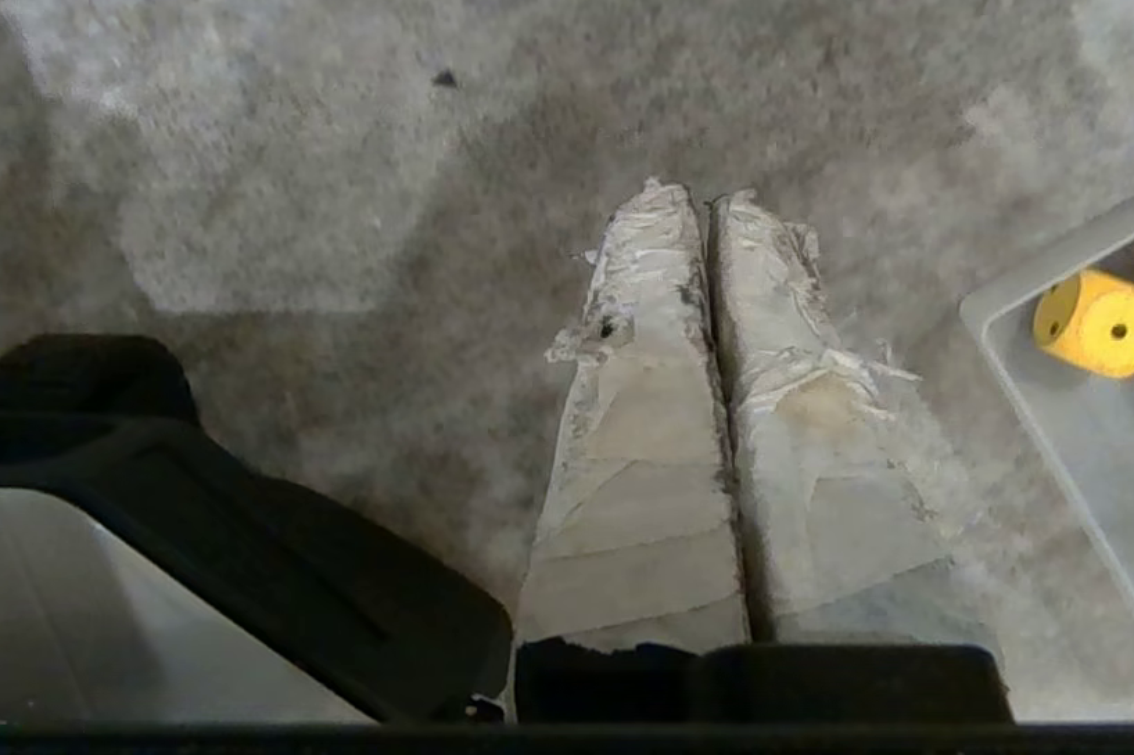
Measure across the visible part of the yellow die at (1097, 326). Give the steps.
Actual size ≈ 5.1 cm
Edges: (1083, 367), (1116, 277)
Size in the image = √((1116 − 1083)² + (367 − 277)²) = 96 px
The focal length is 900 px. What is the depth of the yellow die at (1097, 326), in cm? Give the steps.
Depth = focal length × actual size / size in the image = 900 × 5.1 / 96 = 47.8 cm
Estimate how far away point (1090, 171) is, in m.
0.511
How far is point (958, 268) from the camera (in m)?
0.523
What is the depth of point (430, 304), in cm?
54.3
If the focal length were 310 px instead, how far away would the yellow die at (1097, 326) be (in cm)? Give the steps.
Depth = focal length × actual size / size in the image = 310 × 5.1 / 96 = 16.5 cm
